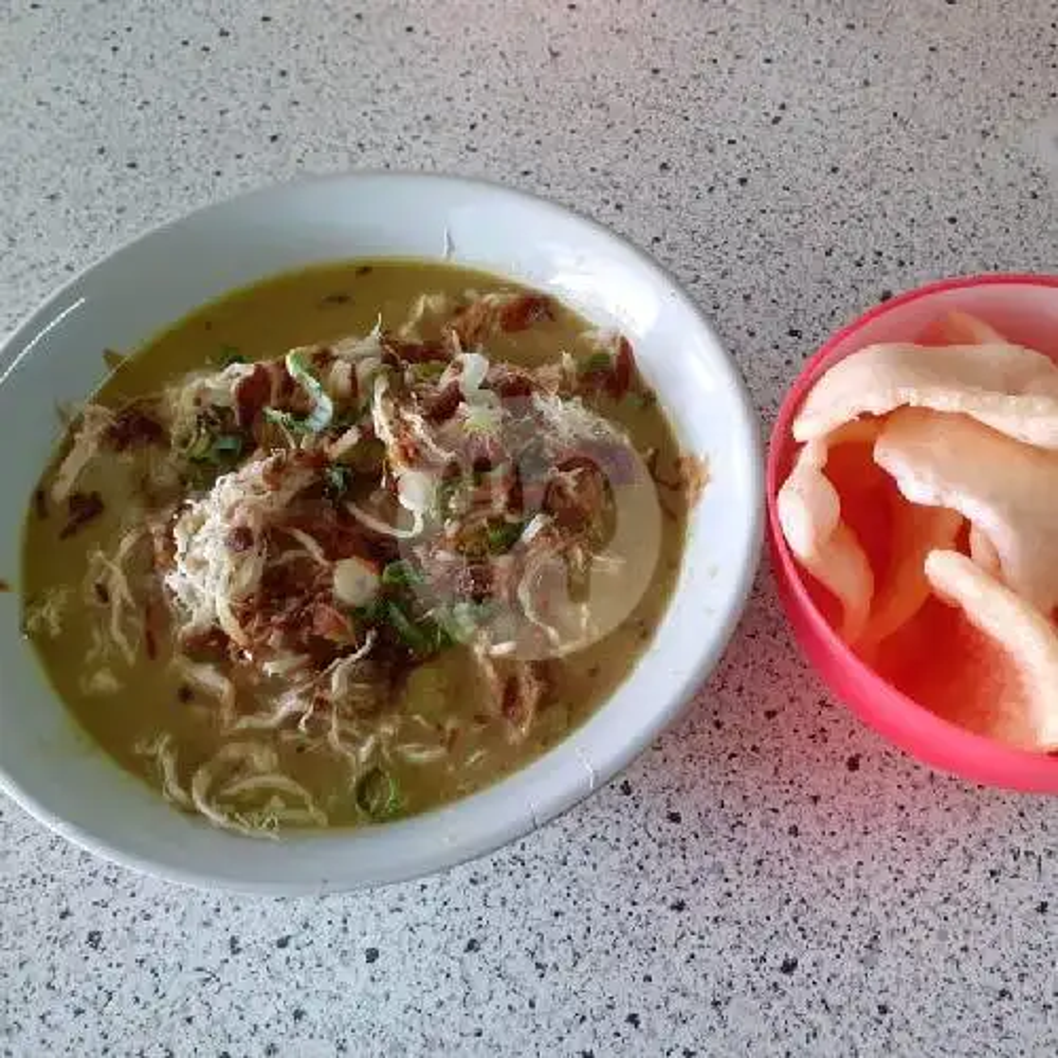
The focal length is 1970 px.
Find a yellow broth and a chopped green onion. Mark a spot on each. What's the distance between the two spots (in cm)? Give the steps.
Yellow broth: at (436, 680), depth ≈ 46.0 cm
Chopped green onion: at (314, 392), depth ≈ 48.9 cm
Gap across the image ≈ 7.6 cm
Depth gap = 48.9 - 46.0 = 2.9 cm
Total distance = √(gap across the image² + depth gap²) = √(7.6² + 2.9²) = 8.1 cm
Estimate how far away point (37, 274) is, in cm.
55.9
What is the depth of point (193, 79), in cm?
60.3
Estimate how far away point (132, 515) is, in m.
0.49
